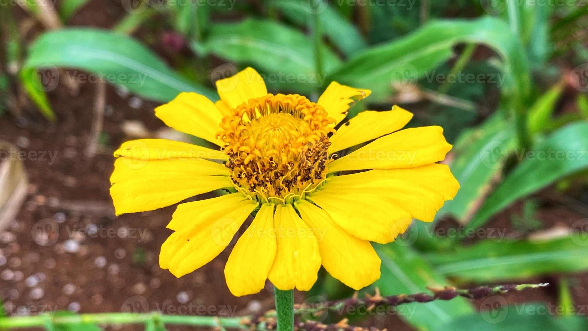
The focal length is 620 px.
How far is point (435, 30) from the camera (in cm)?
20.0
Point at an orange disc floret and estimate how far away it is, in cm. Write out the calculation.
Location: (277, 146)
Edges: (230, 172), (331, 118)
Size in the image = sqrt((331 - 230)^2 + (172 - 118)^2) = 115 px
Physical size: about 2.2 cm
Depth = focal length * physical size / size in the image = 620 * 2.2 / 115 = 11.9 cm
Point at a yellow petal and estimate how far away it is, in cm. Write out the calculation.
Location: (398, 151)
Edges: (328, 165), (445, 140)
Size in the image = sqrt((445 - 328)^2 + (165 - 140)^2) = 120 px
Physical size: about 2.2 cm
Depth = focal length * physical size / size in the image = 620 * 2.2 / 120 = 11.4 cm
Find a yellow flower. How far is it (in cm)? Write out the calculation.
Location: (284, 183)
Edges: (110, 180), (458, 185)
Size in the image = sqrt((458 - 110)^2 + (185 - 180)^2) = 348 px
Physical size: about 6.4 cm
Depth = focal length * physical size / size in the image = 620 * 6.4 / 348 = 11.4 cm
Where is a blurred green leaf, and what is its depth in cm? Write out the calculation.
Location: (434, 54)
Edges: (328, 75), (523, 50)
Size in the image = sqrt((523 - 328)^2 + (75 - 50)^2) = 197 px
Physical size: about 6.3 cm
Depth = focal length * physical size / size in the image = 620 * 6.3 / 197 = 19.8 cm
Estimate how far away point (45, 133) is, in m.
0.26
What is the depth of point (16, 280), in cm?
21.0
